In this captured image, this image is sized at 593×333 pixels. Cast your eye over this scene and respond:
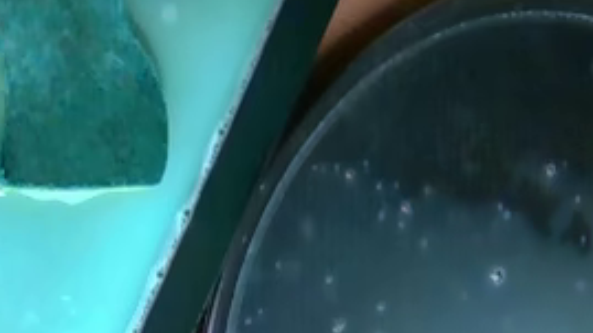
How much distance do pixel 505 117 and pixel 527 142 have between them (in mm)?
18

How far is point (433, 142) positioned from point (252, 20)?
0.105 m

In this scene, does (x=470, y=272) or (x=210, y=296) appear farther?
(x=470, y=272)

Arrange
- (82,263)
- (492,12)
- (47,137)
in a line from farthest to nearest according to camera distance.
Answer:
(492,12)
(82,263)
(47,137)

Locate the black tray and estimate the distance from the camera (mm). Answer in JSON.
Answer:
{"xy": [499, 256], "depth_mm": 369}

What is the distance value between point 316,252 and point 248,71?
0.279 feet

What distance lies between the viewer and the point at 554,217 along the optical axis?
382mm

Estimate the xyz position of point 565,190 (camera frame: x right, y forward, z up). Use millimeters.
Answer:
(129, 384, -12)

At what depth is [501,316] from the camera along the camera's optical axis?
37.2 centimetres

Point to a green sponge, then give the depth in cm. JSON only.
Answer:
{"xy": [62, 45], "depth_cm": 24.0}

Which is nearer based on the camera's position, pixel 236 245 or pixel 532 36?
pixel 236 245

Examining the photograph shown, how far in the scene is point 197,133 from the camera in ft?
0.957

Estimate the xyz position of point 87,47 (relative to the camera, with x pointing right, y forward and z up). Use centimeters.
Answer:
(-7.4, 24.5, 4.2)

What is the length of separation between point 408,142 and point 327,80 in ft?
0.158

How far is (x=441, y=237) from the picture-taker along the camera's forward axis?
0.353 metres

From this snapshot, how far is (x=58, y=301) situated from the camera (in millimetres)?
270

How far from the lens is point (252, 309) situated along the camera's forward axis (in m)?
0.310

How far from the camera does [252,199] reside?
0.297 m

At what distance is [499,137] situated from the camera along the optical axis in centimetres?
36.4
